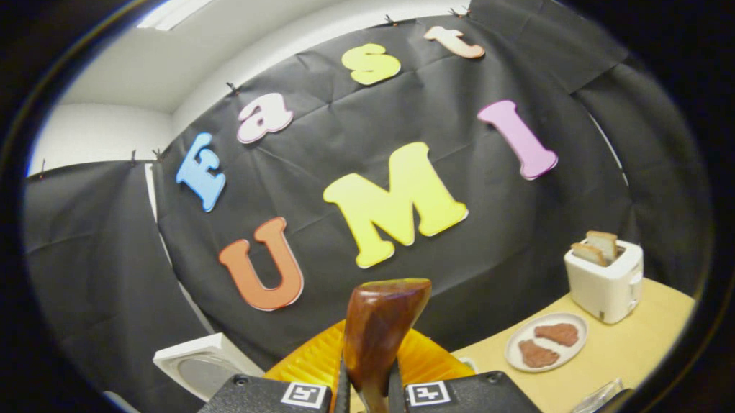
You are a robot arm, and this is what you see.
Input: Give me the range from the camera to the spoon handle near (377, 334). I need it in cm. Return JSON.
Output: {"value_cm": 7.1}
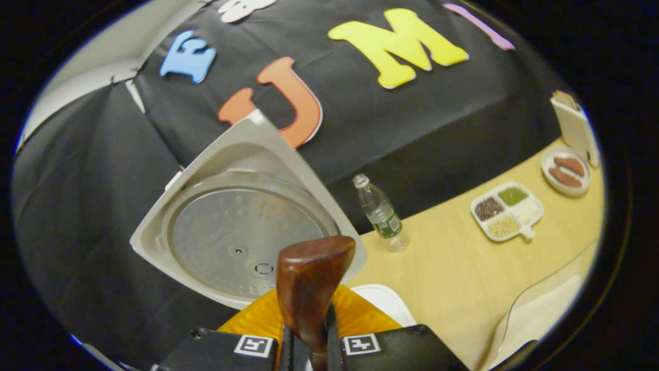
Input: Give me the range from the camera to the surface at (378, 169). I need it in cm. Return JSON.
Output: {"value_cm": 55.1}
